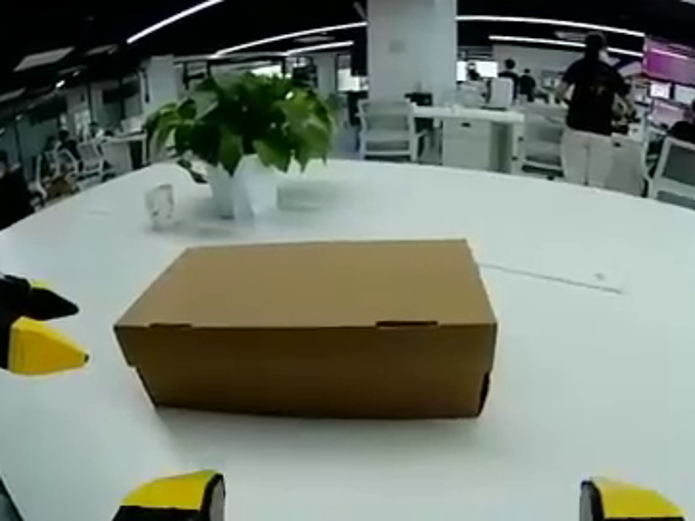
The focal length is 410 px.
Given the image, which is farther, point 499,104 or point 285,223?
point 499,104

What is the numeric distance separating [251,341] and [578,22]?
655.5cm

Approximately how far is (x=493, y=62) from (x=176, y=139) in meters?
6.046

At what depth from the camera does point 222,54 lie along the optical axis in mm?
5657

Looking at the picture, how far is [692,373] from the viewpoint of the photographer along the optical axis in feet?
0.941

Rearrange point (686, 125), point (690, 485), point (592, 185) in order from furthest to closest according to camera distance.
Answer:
point (592, 185), point (686, 125), point (690, 485)

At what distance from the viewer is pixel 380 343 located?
269mm

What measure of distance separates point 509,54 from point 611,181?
396.3 centimetres

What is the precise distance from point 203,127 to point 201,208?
274 millimetres

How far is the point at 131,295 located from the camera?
0.539m

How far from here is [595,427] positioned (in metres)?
0.259

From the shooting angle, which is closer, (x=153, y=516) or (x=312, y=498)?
(x=153, y=516)

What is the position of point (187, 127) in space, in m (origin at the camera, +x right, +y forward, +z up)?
(-0.305, 0.701, 0.252)

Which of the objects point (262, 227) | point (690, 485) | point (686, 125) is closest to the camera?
point (690, 485)

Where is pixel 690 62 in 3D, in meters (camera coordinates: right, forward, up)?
(2.538, 2.025, 1.637)

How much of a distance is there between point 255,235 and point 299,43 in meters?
5.874

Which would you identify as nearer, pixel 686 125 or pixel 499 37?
pixel 686 125

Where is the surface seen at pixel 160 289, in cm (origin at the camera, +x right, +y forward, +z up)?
(-17.1, 34.4, -2.3)

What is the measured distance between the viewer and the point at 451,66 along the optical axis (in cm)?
525.4

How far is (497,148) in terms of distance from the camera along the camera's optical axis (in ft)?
10.311

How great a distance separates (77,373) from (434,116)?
10.352 feet

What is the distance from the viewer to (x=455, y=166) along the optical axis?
3168 millimetres

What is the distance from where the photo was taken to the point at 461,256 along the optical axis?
0.354 m
